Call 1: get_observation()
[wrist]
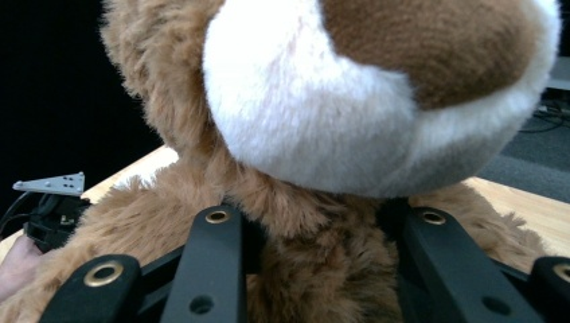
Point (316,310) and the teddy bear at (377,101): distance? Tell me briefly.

About 54 mm.

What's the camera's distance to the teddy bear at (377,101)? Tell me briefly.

Depth: 57 mm.

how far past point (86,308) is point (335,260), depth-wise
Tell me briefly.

27 mm farther.

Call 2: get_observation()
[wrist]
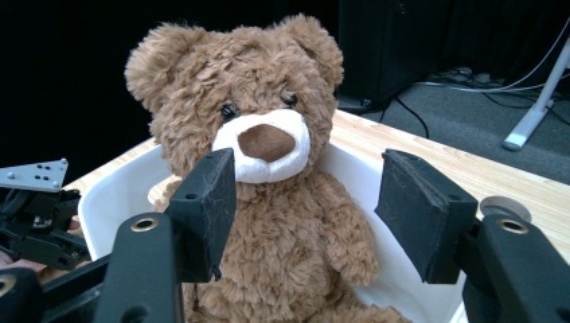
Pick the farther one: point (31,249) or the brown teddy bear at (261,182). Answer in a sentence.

That would be point (31,249).

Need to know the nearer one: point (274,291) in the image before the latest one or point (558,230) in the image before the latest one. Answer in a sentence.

That's point (274,291) in the image before the latest one.

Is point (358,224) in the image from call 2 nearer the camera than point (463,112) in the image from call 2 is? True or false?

True

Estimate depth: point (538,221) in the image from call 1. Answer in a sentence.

The camera is 395 mm from point (538,221) in the image from call 1.

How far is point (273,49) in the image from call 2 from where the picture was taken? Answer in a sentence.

It's 189 mm away.

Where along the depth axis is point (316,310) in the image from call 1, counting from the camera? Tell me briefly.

About 75 mm from the camera.

